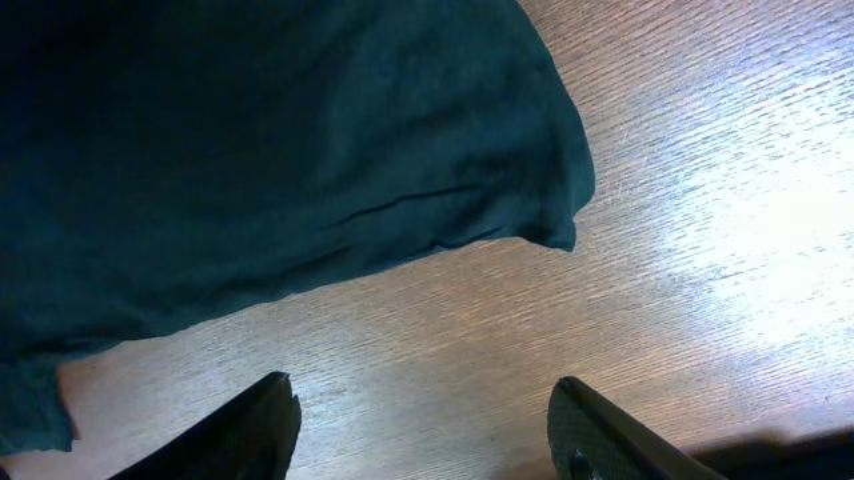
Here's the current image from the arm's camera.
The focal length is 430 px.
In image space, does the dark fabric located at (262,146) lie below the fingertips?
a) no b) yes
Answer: a) no
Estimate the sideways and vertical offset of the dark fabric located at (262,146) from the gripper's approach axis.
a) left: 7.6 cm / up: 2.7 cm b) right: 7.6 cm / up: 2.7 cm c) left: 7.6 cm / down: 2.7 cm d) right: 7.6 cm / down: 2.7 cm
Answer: a) left: 7.6 cm / up: 2.7 cm
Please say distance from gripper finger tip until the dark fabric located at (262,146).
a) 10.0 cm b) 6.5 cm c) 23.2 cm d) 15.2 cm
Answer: d) 15.2 cm
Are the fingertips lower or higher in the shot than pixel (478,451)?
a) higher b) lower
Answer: a) higher
